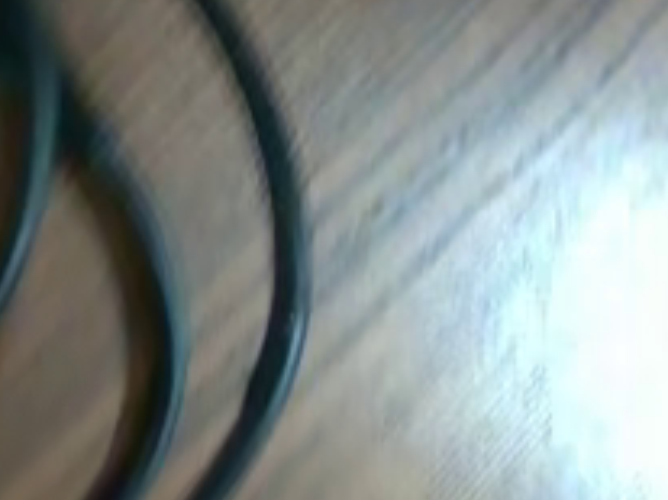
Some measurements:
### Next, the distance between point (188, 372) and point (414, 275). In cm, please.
I'd say 4.9 cm.

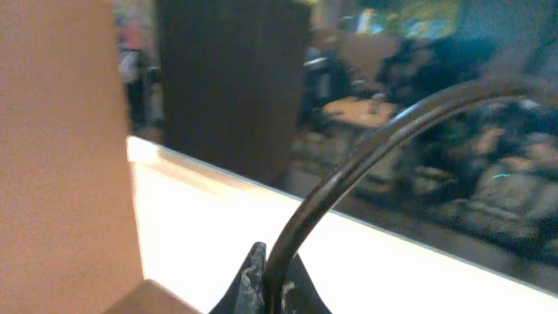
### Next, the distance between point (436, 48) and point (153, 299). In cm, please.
I'd say 90.2 cm.

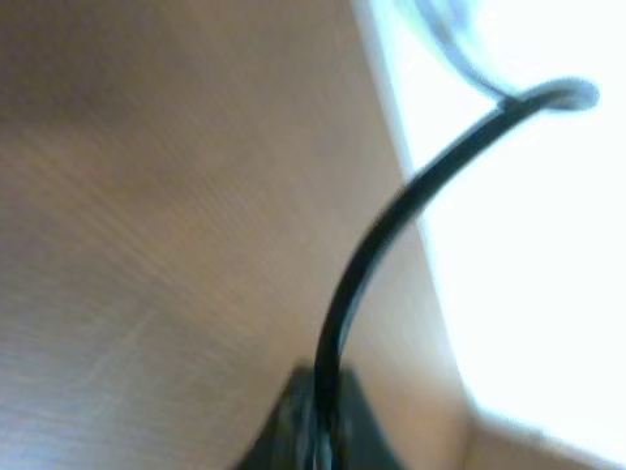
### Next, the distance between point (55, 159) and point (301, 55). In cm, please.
I'd say 9.3 cm.

